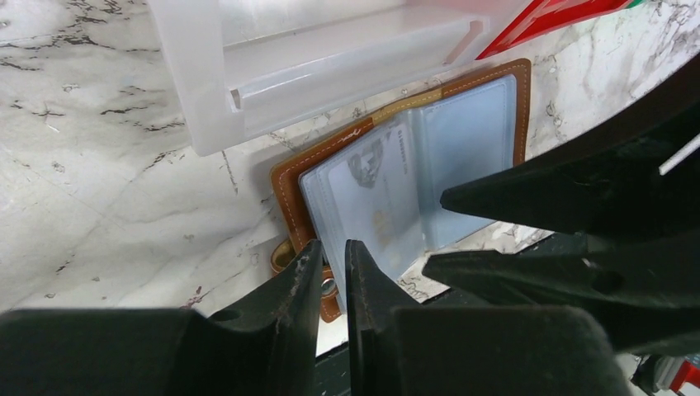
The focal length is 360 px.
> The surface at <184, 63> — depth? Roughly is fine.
7 cm
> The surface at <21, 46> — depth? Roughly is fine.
10 cm
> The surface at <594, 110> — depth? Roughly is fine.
29 cm
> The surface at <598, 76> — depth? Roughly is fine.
27 cm
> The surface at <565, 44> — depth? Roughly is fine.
24 cm
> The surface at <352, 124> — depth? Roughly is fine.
17 cm
